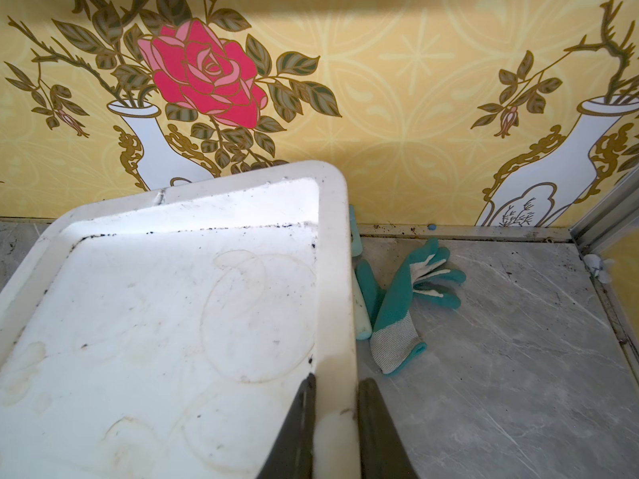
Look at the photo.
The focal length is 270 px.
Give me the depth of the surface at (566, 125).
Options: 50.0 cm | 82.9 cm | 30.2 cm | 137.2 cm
30.2 cm
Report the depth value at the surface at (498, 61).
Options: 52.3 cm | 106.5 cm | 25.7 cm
25.7 cm
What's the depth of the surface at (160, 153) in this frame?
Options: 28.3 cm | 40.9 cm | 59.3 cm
40.9 cm
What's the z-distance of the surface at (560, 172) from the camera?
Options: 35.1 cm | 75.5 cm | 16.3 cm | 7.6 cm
35.1 cm
